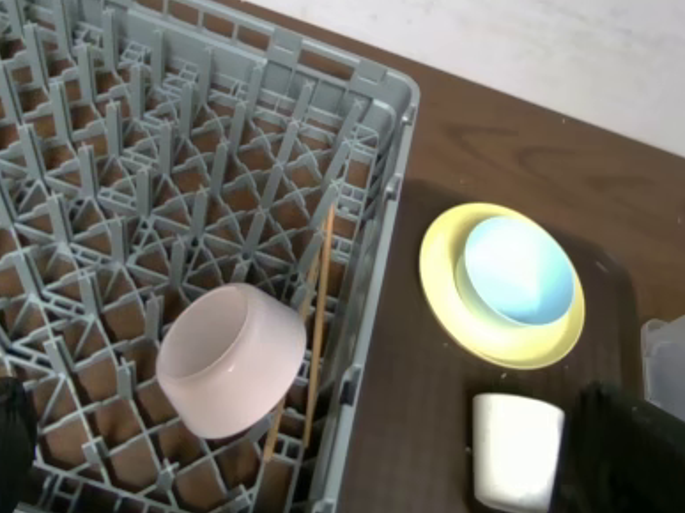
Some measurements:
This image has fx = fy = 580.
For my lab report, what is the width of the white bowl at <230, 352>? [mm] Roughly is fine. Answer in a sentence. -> My estimate is 107 millimetres.
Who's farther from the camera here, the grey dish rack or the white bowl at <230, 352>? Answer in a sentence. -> The grey dish rack, it's more distant.
